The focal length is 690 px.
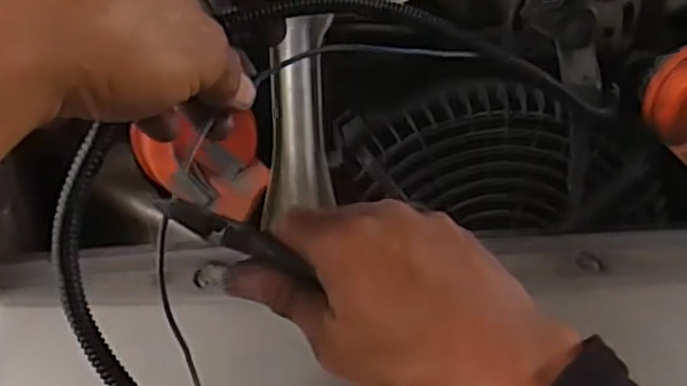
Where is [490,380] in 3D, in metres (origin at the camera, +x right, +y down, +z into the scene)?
(0.056, 0.071, 0.254)

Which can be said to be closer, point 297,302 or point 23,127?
point 23,127

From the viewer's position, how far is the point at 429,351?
0.263 metres

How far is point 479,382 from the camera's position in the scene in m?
0.256

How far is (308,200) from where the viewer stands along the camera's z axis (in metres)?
0.458

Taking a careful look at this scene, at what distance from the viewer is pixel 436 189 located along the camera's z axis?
48.9 cm

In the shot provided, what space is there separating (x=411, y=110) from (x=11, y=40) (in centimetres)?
30.6

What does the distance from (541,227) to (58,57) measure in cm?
36.6

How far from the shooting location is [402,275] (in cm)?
27.0

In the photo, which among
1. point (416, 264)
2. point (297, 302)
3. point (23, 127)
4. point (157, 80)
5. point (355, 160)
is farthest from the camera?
point (355, 160)

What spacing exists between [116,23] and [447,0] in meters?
0.310

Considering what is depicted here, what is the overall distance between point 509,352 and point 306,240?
0.320 ft

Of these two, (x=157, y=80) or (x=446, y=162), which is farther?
(x=446, y=162)

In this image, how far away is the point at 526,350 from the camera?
25.9cm

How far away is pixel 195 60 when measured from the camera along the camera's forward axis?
25.7 cm

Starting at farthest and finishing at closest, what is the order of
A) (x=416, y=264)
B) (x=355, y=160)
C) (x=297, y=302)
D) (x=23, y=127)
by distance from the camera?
(x=355, y=160)
(x=297, y=302)
(x=416, y=264)
(x=23, y=127)

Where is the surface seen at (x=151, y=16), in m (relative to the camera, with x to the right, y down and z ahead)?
(-0.061, -0.057, 0.241)

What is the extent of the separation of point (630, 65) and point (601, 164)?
85 mm

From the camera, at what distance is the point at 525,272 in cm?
46.5

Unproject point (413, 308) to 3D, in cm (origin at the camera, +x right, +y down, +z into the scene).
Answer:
(2.8, 4.5, 26.6)

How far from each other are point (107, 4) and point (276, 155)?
23.2 centimetres

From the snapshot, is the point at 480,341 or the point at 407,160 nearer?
the point at 480,341

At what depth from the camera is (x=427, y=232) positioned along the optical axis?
0.949 feet
